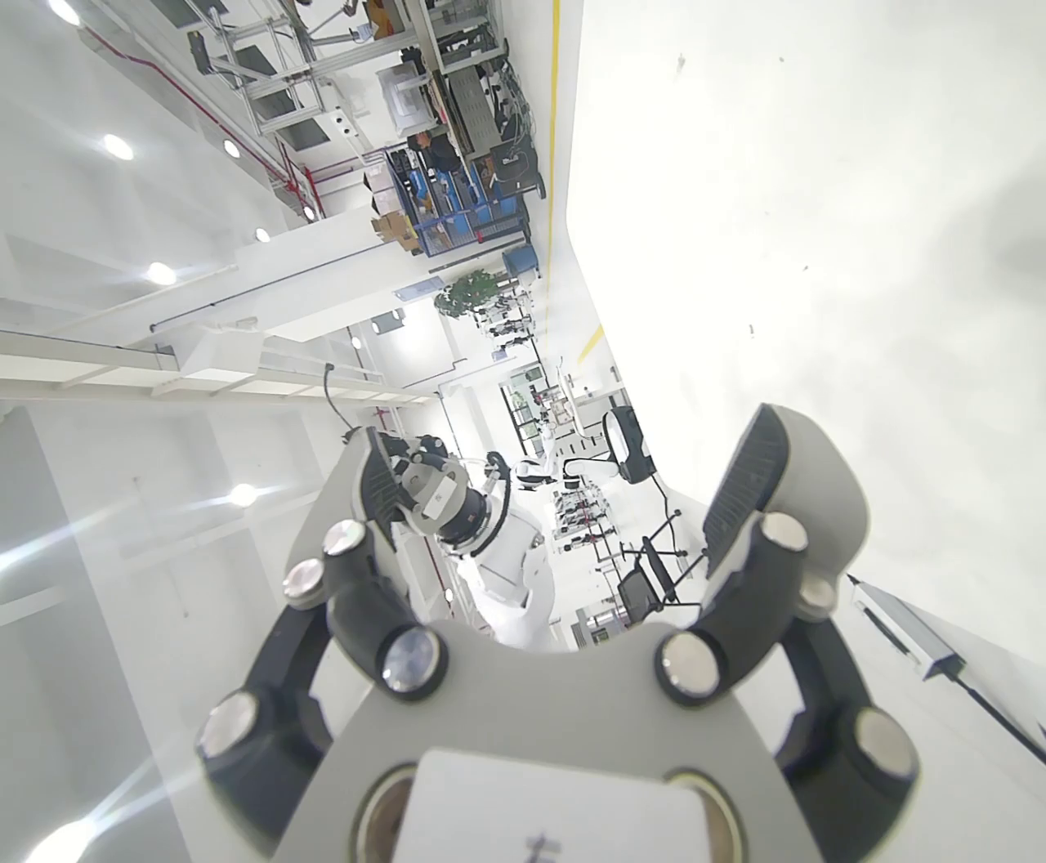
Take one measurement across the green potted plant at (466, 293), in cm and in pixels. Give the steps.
Physical size ≈ 112.4 cm
Endpoints: (439, 312), (493, 276)
Apparent size = sqrt((493 - 439)^2 + (312 - 276)^2) = 65 px
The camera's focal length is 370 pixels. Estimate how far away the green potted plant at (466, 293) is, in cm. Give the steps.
Distance from the camera = focal length * physical size / apparent size = 370 * 112.4 / 65 = 639.8 cm
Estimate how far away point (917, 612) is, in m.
1.10
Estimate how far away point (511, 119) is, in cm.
346.5
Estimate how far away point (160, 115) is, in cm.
506.8
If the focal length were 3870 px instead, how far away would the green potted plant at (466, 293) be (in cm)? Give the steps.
Distance from the camera = focal length * physical size / apparent size = 3870 * 112.4 / 65 = 6692.1 cm
